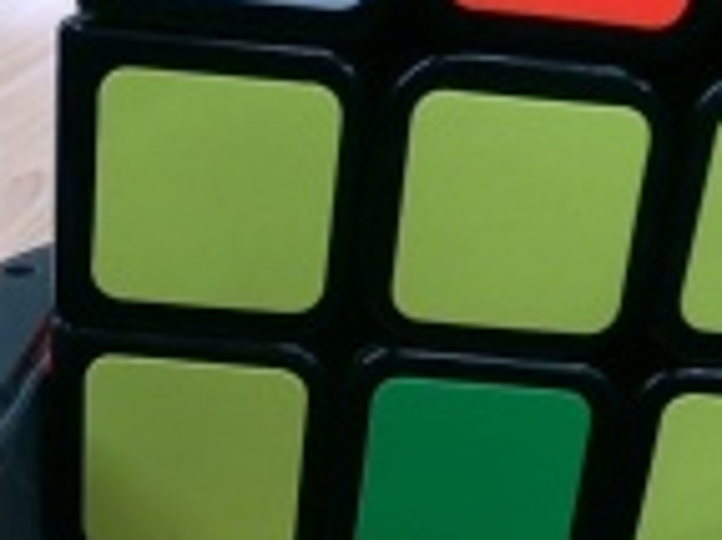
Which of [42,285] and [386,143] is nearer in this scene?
[386,143]

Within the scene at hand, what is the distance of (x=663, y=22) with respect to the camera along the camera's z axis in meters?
0.073

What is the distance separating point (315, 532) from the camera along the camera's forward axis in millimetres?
82

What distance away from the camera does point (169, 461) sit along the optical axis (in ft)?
0.264

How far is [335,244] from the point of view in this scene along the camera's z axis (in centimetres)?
7.7

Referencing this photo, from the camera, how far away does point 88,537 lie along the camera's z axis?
83mm

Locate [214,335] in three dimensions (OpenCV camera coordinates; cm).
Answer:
(-1.1, 0.5, 7.9)

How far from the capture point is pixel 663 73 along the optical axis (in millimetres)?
74

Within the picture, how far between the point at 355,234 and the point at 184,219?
0.012m

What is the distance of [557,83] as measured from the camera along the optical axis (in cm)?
7.3

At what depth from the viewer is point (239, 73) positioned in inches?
2.89

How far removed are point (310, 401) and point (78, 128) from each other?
0.025 m

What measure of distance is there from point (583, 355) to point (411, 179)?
1.8cm

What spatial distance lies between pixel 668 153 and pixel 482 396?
2.1cm

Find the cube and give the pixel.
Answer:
[522, 148]

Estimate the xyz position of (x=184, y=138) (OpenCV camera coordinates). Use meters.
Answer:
(-0.012, -0.009, 0.075)

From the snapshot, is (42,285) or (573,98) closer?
(573,98)
